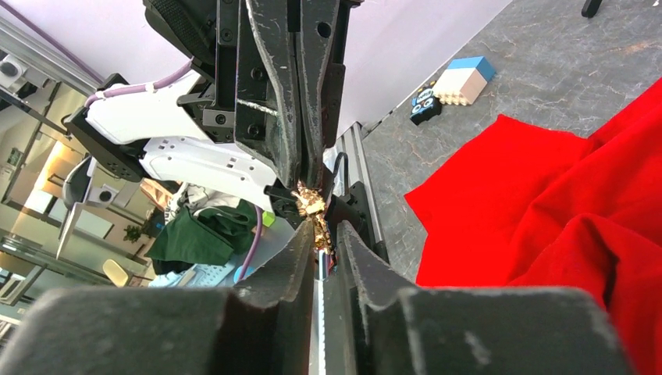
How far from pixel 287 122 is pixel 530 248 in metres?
0.24

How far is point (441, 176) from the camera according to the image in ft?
1.40

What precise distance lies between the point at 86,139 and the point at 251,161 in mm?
203

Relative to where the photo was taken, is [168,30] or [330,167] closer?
[168,30]

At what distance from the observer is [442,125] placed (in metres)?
0.50

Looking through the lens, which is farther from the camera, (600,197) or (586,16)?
(586,16)

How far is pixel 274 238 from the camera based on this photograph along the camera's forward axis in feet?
2.43

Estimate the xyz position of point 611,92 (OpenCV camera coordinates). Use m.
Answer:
(0.270, -0.092, 0.319)

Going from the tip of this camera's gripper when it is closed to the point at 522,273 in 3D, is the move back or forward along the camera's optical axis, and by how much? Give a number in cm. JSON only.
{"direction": "forward", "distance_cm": 12.3}

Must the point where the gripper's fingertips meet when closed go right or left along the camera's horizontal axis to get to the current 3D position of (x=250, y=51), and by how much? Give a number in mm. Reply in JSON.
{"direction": "left", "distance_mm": 40}

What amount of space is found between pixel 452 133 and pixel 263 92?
13.98 inches

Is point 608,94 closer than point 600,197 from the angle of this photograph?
No

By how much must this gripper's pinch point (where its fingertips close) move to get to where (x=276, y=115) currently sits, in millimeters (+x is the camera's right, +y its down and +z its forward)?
(-25, -54, 21)

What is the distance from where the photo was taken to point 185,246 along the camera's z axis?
755 mm

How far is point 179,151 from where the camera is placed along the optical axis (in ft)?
1.46

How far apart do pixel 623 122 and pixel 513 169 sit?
9.5cm

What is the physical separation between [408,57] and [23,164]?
5.89 m

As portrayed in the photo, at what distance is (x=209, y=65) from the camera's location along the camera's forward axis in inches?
10.82

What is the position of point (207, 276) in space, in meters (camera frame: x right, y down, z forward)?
(-0.294, 0.213, 0.811)

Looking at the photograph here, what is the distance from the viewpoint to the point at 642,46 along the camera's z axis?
1.055 feet

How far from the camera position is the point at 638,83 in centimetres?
30.4

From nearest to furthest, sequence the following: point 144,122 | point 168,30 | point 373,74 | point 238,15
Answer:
point 238,15 → point 168,30 → point 144,122 → point 373,74

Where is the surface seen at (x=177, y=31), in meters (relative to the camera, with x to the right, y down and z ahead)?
(-0.111, -0.115, 0.246)

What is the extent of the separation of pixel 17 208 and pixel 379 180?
5885 millimetres

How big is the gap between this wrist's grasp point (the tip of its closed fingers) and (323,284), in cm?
37.0

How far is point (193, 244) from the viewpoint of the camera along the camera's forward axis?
2.463 feet

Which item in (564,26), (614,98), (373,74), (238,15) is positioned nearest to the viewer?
(238,15)
